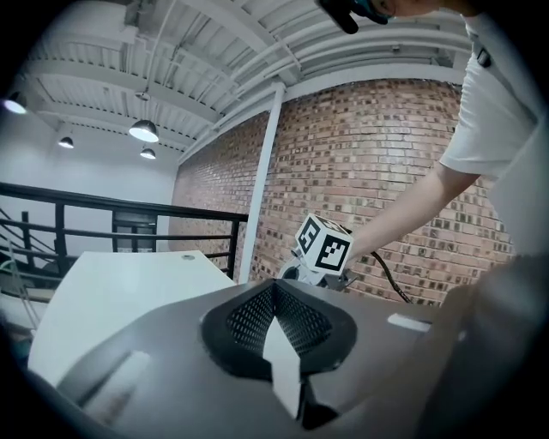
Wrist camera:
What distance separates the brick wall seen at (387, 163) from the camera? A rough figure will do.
65 cm

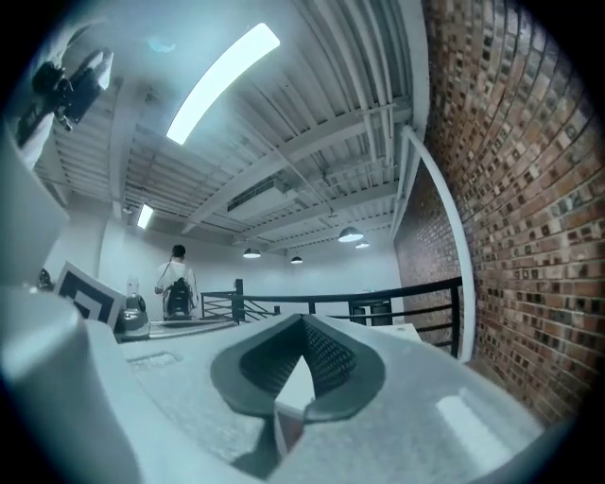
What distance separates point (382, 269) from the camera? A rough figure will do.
536 cm

